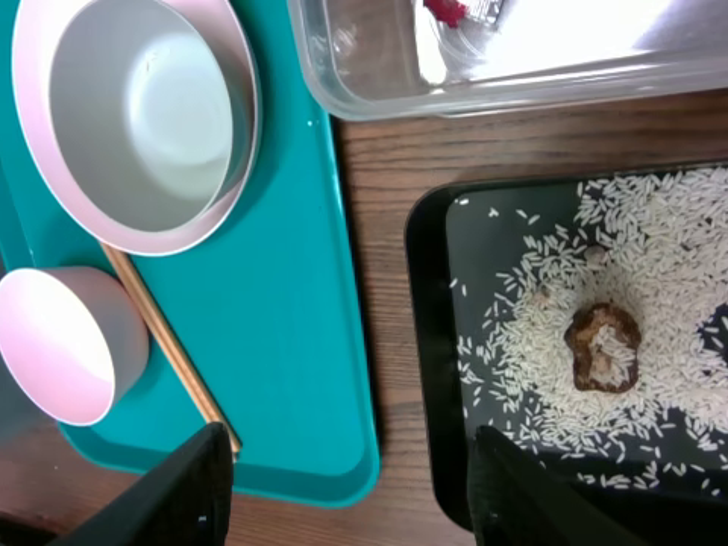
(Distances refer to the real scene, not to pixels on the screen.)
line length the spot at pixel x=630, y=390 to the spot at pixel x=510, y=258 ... 89 mm
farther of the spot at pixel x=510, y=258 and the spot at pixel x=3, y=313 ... the spot at pixel x=3, y=313
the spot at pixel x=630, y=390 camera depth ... 249 mm
